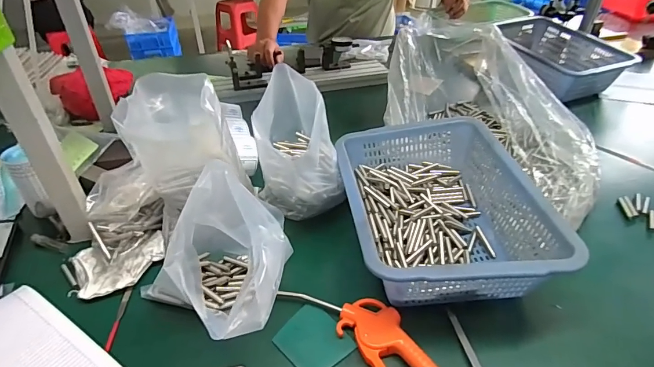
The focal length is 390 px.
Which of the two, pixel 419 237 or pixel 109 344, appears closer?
pixel 109 344

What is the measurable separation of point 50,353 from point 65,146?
40.0cm

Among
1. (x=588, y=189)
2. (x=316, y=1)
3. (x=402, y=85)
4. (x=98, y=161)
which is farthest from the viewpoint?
(x=316, y=1)

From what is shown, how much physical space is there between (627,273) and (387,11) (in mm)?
1362

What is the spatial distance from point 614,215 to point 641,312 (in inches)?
7.40

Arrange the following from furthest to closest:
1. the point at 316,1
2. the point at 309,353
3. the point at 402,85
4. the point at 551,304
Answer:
the point at 316,1, the point at 402,85, the point at 551,304, the point at 309,353

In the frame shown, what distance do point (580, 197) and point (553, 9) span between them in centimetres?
84.7

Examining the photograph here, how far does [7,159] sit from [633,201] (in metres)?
0.956

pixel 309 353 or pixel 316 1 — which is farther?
pixel 316 1

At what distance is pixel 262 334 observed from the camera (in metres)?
0.433

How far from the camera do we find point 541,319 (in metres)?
0.453

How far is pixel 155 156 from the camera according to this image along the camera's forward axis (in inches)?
18.51

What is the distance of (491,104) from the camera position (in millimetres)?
832

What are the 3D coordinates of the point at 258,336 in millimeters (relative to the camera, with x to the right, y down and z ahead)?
(-76, 169, 432)

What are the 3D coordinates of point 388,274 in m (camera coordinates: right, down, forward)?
(0.061, 0.090, 0.384)

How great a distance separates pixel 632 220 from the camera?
0.592 m

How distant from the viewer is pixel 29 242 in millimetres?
561

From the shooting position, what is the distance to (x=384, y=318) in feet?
1.414

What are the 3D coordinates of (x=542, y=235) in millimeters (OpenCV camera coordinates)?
(248, 60, 450)

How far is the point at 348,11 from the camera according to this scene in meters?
1.483

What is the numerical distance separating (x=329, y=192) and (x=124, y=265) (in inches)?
11.23

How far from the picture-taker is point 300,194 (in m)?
0.526

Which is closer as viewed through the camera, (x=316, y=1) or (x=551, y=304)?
(x=551, y=304)
